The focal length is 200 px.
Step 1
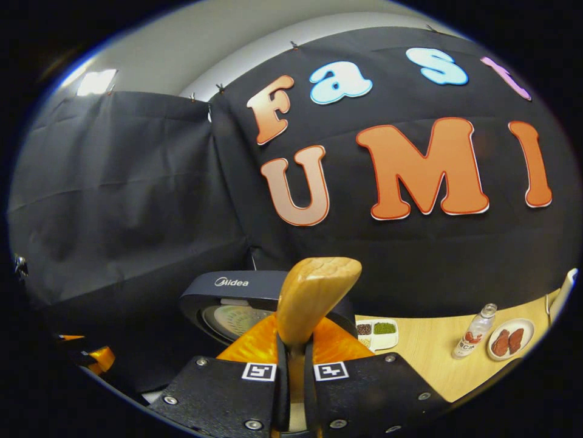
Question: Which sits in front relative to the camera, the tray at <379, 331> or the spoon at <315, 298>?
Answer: the spoon

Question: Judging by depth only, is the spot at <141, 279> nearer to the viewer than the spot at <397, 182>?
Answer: no

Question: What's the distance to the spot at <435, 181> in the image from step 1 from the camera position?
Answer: about 16.6 inches

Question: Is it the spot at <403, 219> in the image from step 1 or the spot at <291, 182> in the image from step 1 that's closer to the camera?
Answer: the spot at <403, 219> in the image from step 1

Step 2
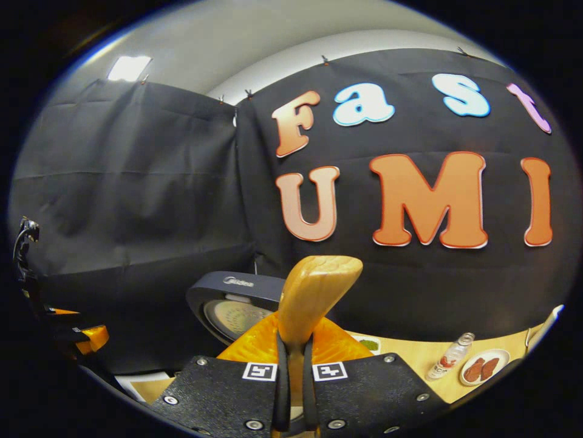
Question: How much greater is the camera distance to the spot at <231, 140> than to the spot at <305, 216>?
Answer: about 11.4 inches

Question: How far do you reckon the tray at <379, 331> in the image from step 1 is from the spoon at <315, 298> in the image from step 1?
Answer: about 22.4 inches

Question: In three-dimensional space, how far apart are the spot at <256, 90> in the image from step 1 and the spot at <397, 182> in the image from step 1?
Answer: about 30.1 inches

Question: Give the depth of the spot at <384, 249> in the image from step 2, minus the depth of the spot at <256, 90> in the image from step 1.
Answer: -5.6 inches

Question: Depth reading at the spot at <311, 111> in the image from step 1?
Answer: about 23.4 inches

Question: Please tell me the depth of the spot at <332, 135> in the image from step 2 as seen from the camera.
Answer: about 25.6 inches

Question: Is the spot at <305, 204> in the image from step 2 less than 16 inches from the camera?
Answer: no

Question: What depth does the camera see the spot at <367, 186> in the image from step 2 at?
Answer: about 23.1 inches

